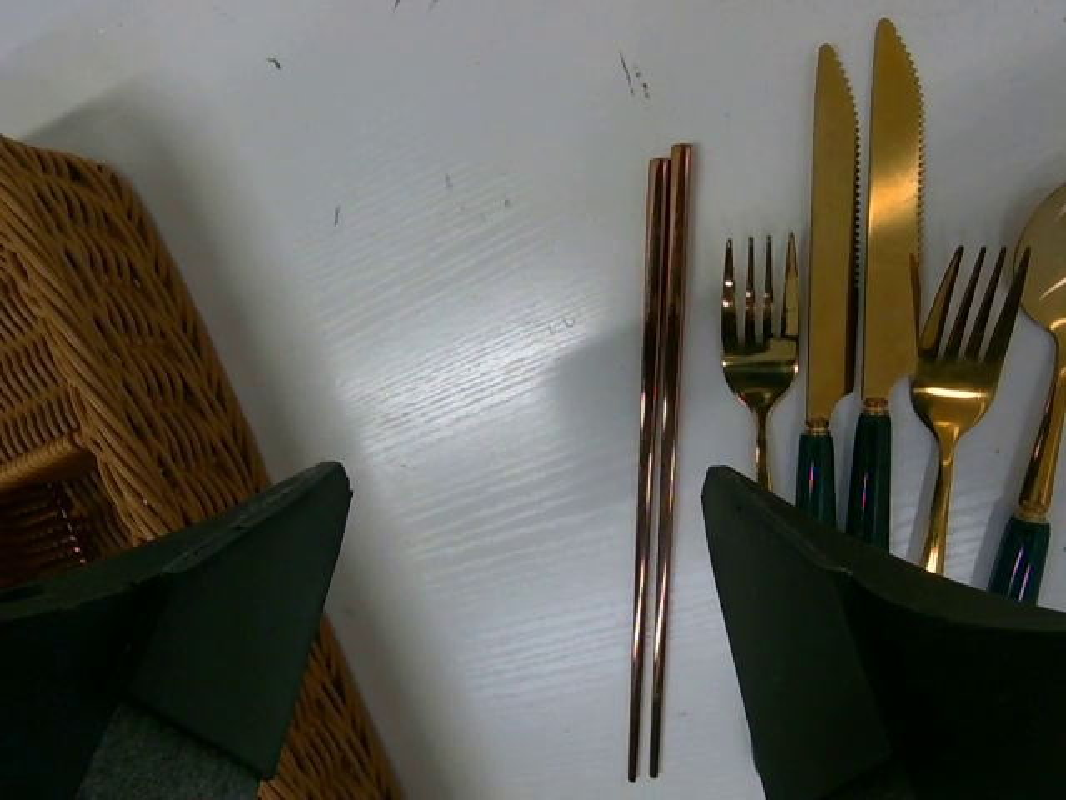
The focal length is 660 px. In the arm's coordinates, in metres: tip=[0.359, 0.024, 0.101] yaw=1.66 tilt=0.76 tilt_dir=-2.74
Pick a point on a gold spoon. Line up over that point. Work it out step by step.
Gold spoon: pixel (1023, 545)
Spot straight below the gripper: (601, 413)
Error right in the picture ≈ 0.132 m
Error up in the picture ≈ -0.032 m
Picture right, in the arm's axes = (cos(yaw), sin(yaw)) = (cos(1.66), sin(1.66)) = (-0.089, 0.996)
Picture up, in the arm's axes = (-sin(yaw), cos(yaw)) = (-0.996, -0.089)
Move = error right × picture right + error up × picture up = 0.132 × (-0.089, 0.996) + (-0.032) × (-0.996, -0.089) = (0.020, 0.134) m
New position = tip + move = (0.359, 0.024) + (0.020, 0.134) = (0.379, 0.158) m
Length of the move = √(0.020² + 0.134²) = 0.135 m
Lined up before moving (within 0.02 m)? 0.135 ≥ 0.02, so no
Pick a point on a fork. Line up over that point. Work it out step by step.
Fork: pixel (760, 365)
Spot straight below the gripper: (601, 413)
Error right in the picture ≈ 0.052 m
Error up in the picture ≈ 0.019 m
Picture right, in the arm's axes = (cos(yaw), sin(yaw)) = (cos(1.66), sin(1.66)) = (-0.089, 0.996)
Picture up, in the arm's axes = (-sin(yaw), cos(yaw)) = (-0.996, -0.089)
Move = error right × picture right + error up × picture up = 0.052 × (-0.089, 0.996) + 0.019 × (-0.996, -0.089) = (-0.024, 0.050) m
New position = tip + move = (0.359, 0.024) + (-0.024, 0.050) = (0.335, 0.074) m
Length of the move = √((-0.024)² + 0.050²) = 0.055 m
Lined up before moving (within 0.02 m)? 0.055 ≥ 0.02, so no
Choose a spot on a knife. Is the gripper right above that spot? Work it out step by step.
Knife: pixel (893, 224)
Spot straight below the gripper: (601, 413)
Error right in the picture ≈ 0.089 m
Error up in the picture ≈ 0.064 m
Picture right, in the arm's axes = (cos(yaw), sin(yaw)) = (cos(1.66), sin(1.66)) = (-0.089, 0.996)
Picture up, in the arm's axes = (-sin(yaw), cos(yaw)) = (-0.996, -0.089)
Move = error right × picture right + error up × picture up = 0.089 × (-0.089, 0.996) + 0.064 × (-0.996, -0.089) = (-0.072, 0.083) m
New position = tip + move = (0.359, 0.024) + (-0.072, 0.083) = (0.287, 0.107) m
Length of the move = √((-0.072)² + 0.083²) = 0.110 m
Lined up (within 0.02 m)? 0.110 ≥ 0.02, so no
